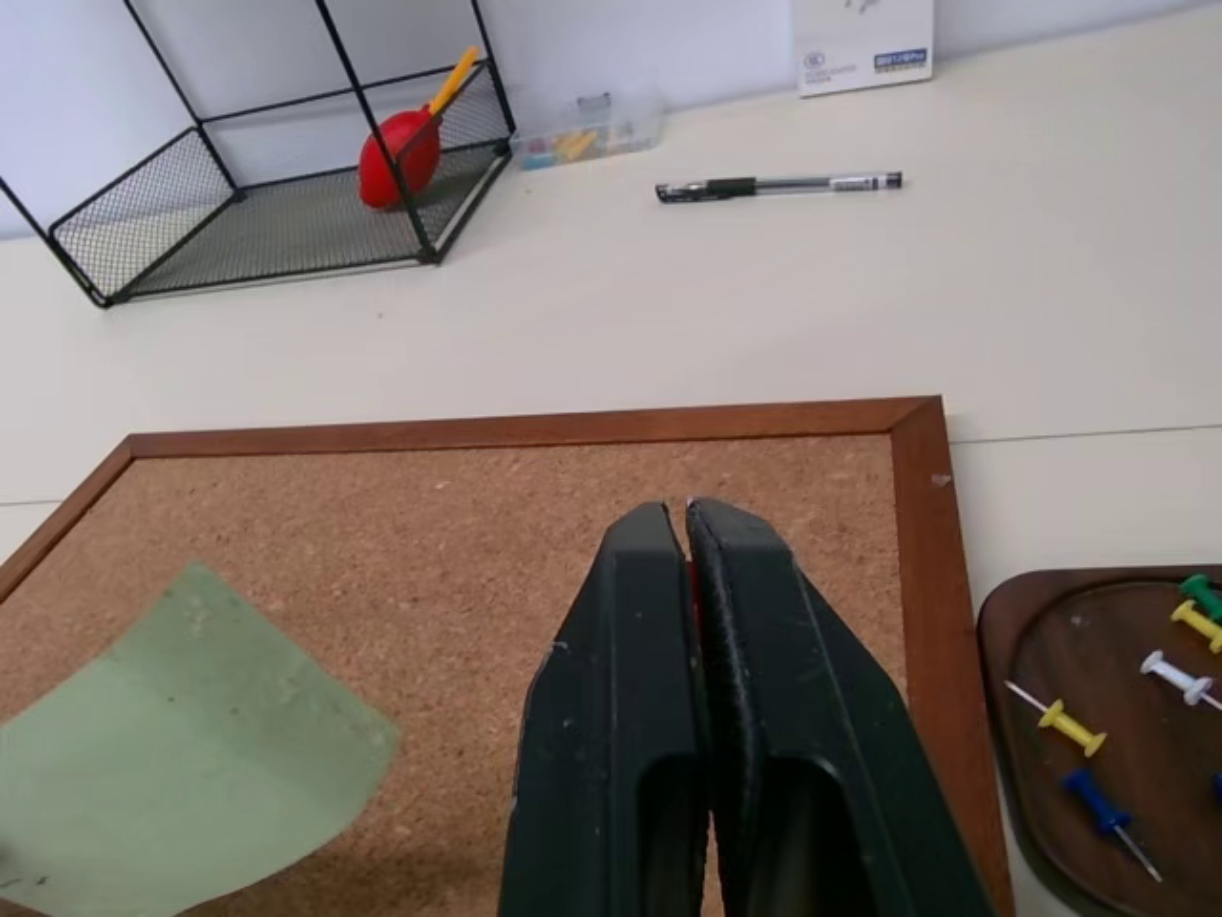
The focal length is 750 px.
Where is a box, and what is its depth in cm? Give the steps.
Position in the image: (850, 42)
Endpoints: (795, 47), (932, 47)
Apparent span = 932 - 795 = 137 px
True span: about 8.9 cm
Depth = focal length * true span / apparent span = 750 * 8.9 / 137 = 48.7 cm
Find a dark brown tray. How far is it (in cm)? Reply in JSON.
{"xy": [1072, 635], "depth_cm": 19.4}
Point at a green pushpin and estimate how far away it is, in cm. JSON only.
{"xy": [1194, 587], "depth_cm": 19.3}
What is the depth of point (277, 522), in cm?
30.8
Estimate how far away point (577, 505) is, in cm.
27.2
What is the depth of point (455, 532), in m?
0.278
